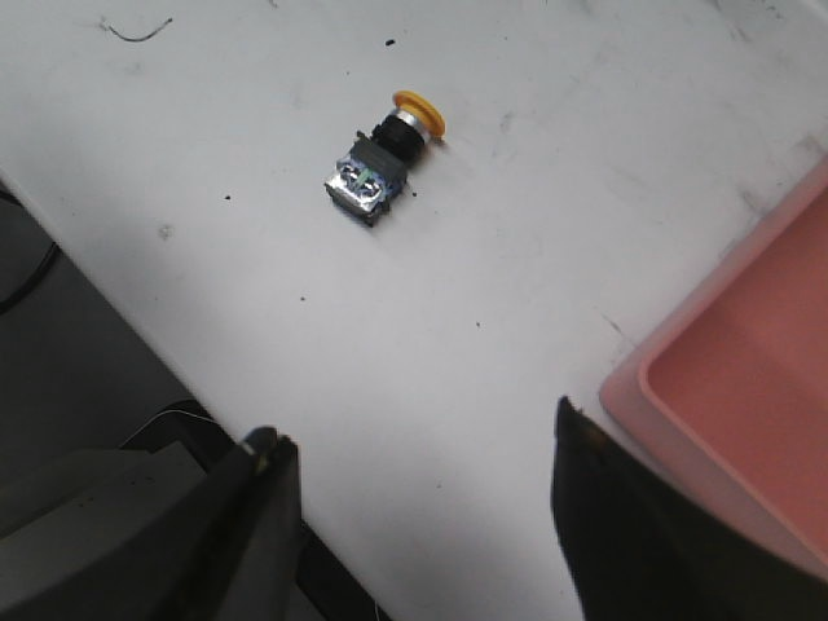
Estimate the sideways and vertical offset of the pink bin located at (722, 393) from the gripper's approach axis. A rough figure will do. right 17 centimeters; down 11 centimeters
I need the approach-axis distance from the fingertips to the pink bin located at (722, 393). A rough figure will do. 23 centimeters
